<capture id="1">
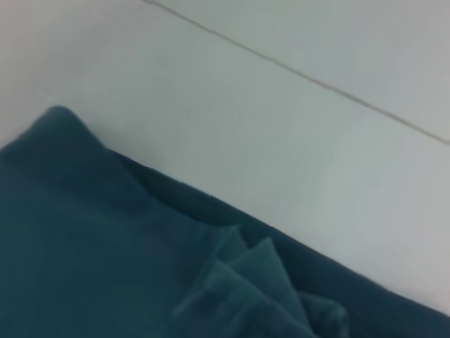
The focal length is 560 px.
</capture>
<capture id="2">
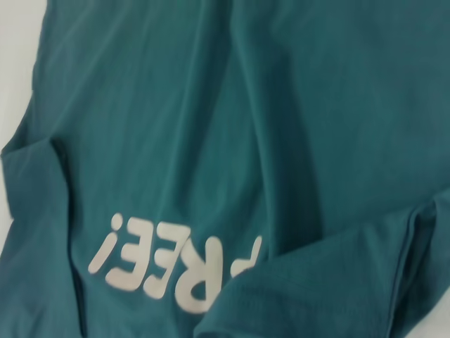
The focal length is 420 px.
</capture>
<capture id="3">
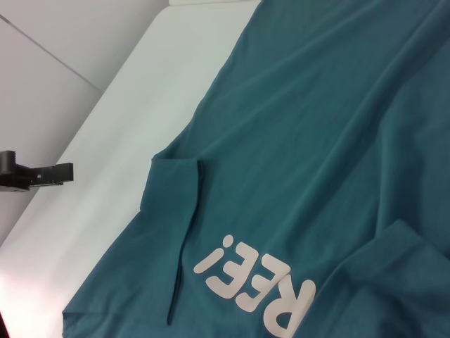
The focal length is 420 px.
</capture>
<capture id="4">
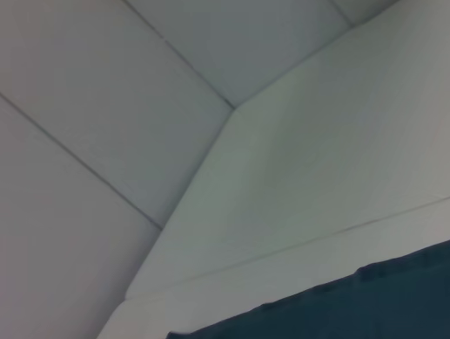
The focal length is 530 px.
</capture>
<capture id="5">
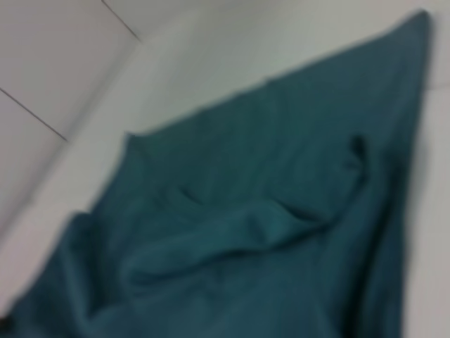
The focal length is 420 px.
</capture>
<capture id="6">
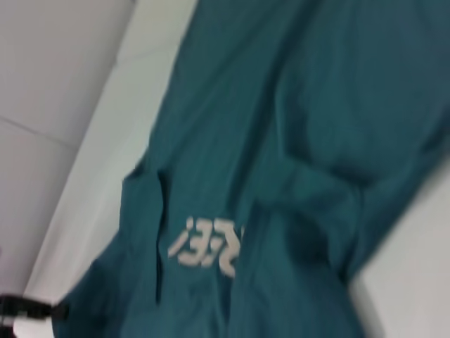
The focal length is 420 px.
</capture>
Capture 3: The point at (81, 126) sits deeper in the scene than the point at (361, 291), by 0.58 m.
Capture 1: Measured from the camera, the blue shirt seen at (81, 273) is 0.30 m away.
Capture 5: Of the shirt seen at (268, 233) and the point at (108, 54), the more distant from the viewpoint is the point at (108, 54).
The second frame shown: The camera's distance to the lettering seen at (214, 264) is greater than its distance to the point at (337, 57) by 0.04 m.
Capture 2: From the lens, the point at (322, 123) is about 0.25 m away.
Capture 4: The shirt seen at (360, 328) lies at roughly 0.44 m from the camera.
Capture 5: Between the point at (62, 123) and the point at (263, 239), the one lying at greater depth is the point at (62, 123).
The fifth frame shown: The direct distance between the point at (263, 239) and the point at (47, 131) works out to 0.80 m.
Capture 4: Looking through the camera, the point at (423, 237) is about 0.48 m away.
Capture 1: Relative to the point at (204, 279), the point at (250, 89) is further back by 0.08 m.
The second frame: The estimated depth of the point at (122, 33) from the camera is 0.39 m.
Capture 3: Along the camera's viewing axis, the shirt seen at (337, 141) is 0.38 m out.
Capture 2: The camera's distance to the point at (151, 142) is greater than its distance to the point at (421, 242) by 0.14 m.
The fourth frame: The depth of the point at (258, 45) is 1.18 m.
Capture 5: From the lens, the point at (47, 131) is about 1.04 m away.
